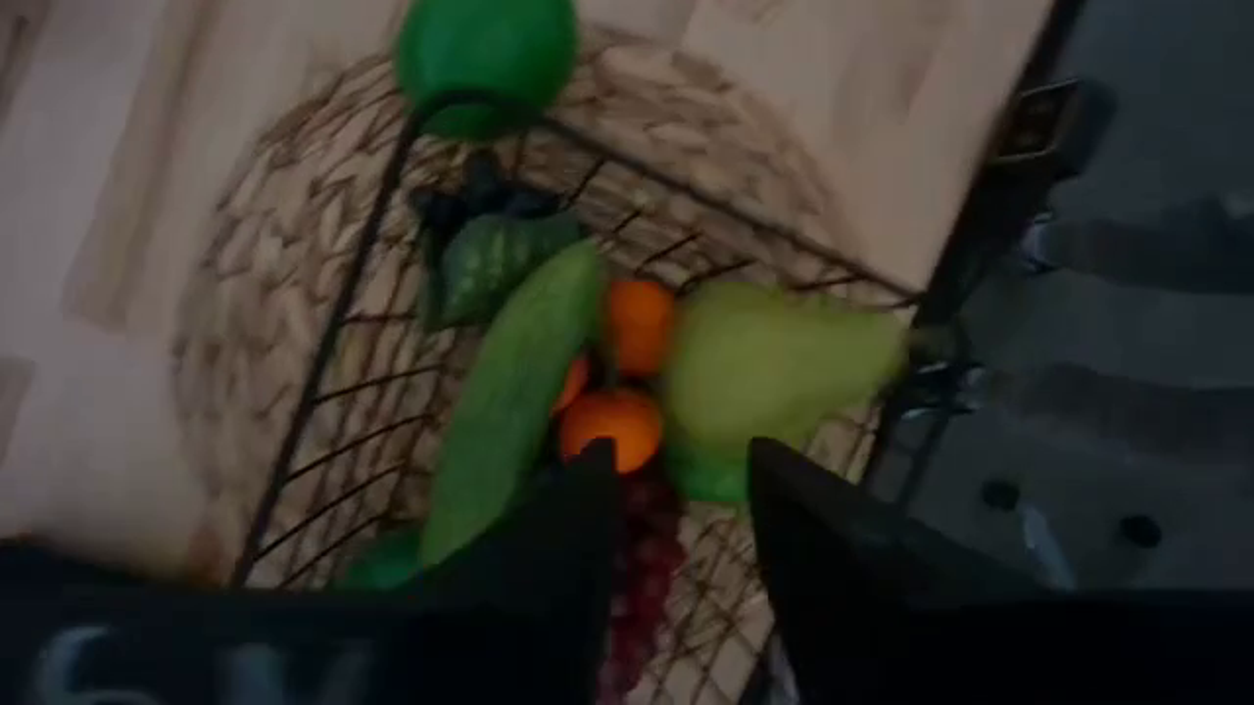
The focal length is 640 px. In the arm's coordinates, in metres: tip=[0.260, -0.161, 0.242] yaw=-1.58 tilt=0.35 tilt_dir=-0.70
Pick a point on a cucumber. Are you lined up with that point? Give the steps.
Cucumber: pixel (545, 322)
Spot straight below the gripper: (570, 372)
Gap right in the image ≈ -0.015 m
Gap up in the image ≈ 0.023 m
Image right, in the arm's axes = (cos(yaw), sin(yaw)) = (cos(-1.58), sin(-1.58)) = (-0.009, -1.000)
Image up, in the arm's axes = (-sin(yaw), cos(yaw)) = (1.000, -0.009)
Move = gap right × image right + gap up × image up = -0.015 × (-0.009, -1.000) + 0.023 × (1.000, -0.009) = (0.023, 0.015) m
New position = tip + move = (0.260, -0.161) + (0.023, 0.015) = (0.283, -0.146) m
Distance to move = √(0.023² + 0.015²) = 0.027 m
Lined up (within 0.02 m)? 0.027 ≥ 0.02, so no
